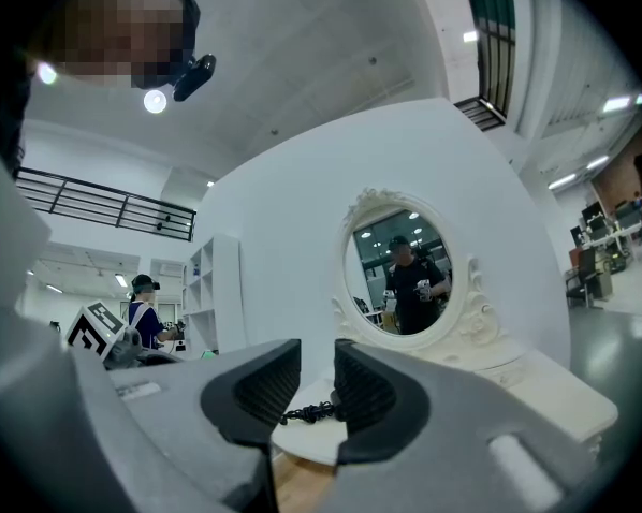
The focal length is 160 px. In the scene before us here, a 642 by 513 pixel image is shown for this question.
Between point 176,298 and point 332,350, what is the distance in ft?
17.971

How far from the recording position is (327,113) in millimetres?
3939

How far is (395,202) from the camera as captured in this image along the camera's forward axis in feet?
2.143

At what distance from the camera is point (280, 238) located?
108.4 centimetres

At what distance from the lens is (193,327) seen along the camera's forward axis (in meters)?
1.380

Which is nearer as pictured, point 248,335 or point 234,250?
point 248,335

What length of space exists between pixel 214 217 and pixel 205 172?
3.815 m

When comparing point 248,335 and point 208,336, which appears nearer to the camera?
point 248,335

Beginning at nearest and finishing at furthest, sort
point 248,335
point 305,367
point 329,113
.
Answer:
point 305,367 → point 248,335 → point 329,113

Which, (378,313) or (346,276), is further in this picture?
(346,276)

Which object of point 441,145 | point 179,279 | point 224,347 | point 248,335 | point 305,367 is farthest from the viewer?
point 179,279

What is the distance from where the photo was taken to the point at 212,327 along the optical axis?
1424 mm

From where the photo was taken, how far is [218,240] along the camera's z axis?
129.6 centimetres

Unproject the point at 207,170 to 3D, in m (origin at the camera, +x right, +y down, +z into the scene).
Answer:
(-3.706, -2.844, 4.289)

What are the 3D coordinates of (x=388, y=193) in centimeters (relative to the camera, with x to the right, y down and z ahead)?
(29.6, -27.7, 66.0)

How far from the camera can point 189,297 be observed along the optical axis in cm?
146.9

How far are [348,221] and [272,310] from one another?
2.476 feet

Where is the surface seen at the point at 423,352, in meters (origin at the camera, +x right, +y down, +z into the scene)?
(0.376, 0.352, 0.486)

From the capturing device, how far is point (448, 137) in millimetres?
553

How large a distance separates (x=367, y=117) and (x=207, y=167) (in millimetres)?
5596

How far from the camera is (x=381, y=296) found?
0.680 m

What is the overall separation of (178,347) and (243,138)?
17.542 ft

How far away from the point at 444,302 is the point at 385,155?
739 millimetres
